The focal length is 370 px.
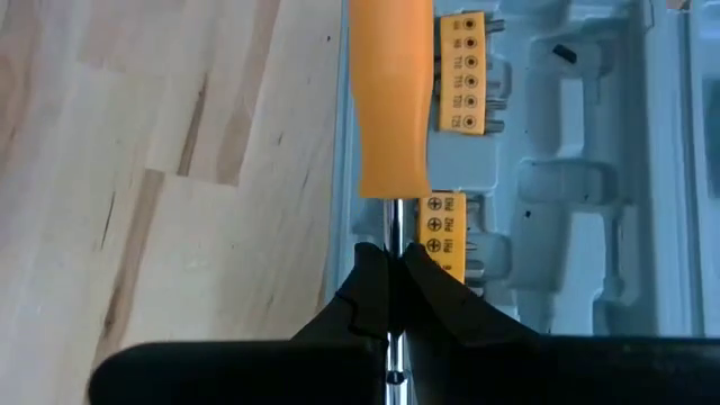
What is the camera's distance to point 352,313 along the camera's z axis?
0.065 metres

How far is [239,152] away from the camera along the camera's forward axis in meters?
0.159

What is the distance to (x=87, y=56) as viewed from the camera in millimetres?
165

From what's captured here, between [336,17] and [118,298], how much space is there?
0.155 meters

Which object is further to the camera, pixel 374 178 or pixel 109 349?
pixel 109 349

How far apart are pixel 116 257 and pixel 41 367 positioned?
53 millimetres

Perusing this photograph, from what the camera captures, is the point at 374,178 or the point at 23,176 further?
the point at 23,176

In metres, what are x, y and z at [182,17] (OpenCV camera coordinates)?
(-0.082, -0.087, 0.166)

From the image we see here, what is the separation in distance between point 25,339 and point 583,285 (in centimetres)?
22.4

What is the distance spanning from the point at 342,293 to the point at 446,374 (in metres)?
0.024

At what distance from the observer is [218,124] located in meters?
0.160

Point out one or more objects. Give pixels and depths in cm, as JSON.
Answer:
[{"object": "orange-handled screwdriver", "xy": [392, 101], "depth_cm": 9.0}]

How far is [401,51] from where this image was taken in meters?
0.087

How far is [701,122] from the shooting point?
0.131 metres

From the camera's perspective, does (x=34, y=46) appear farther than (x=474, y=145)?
Yes

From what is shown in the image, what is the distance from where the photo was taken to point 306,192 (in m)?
0.156

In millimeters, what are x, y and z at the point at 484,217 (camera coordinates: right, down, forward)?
(48, 5, 141)

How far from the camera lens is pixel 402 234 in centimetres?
9.7
